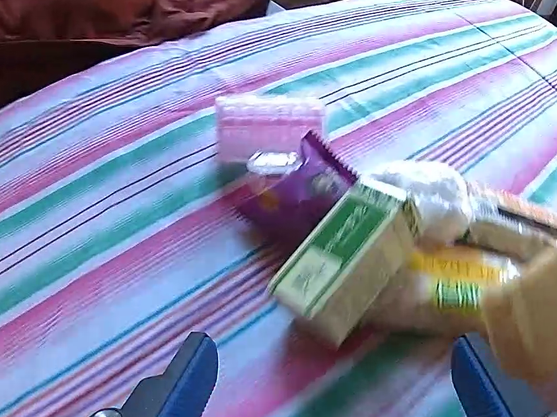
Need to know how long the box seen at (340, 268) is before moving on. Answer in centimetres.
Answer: 7.1
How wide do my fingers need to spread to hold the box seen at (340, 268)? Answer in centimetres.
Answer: 4.1
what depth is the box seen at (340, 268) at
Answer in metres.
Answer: 0.168
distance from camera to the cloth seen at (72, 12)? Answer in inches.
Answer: 11.7
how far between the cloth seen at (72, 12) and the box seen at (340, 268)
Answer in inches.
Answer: 14.5
